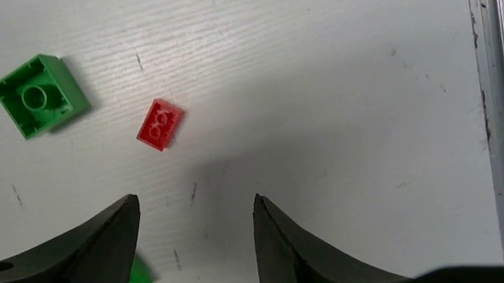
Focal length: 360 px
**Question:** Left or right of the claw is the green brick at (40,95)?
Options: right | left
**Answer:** left

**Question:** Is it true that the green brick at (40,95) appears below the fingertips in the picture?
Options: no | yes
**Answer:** no

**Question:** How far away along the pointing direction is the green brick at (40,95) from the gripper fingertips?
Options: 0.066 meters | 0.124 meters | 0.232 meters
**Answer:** 0.066 meters

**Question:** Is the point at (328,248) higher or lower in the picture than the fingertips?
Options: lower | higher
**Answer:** lower

